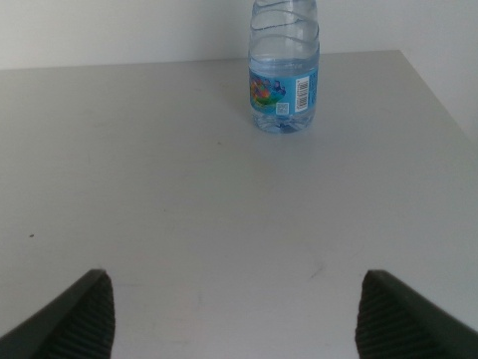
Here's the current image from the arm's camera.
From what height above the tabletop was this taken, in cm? 24.4 centimetres
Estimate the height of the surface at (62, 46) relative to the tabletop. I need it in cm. 2.5 centimetres
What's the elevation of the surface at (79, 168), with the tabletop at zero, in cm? 0.0 centimetres
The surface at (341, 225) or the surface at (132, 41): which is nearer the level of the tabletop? the surface at (341, 225)
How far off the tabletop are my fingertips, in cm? 14.7 centimetres
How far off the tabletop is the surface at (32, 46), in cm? 2.7 centimetres
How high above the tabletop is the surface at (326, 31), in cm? 3.1 centimetres
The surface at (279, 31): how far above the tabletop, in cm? 9.9 centimetres
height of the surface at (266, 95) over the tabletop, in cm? 4.2 centimetres
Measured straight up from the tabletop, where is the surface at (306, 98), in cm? 3.7 centimetres
